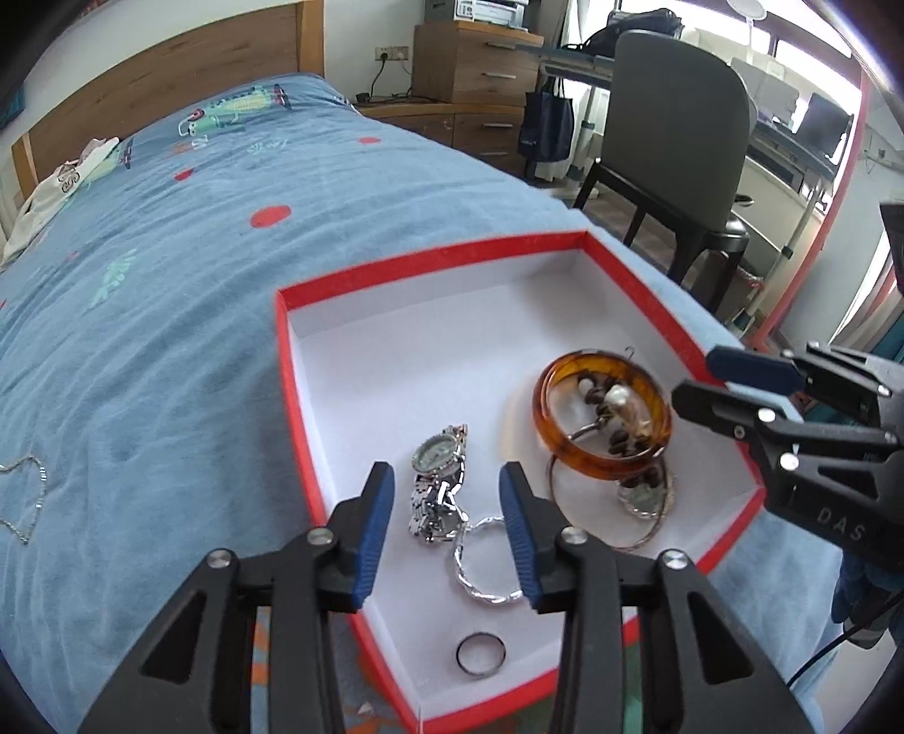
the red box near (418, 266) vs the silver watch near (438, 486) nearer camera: silver watch
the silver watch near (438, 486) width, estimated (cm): 2.1
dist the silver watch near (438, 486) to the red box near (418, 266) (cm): 11.9
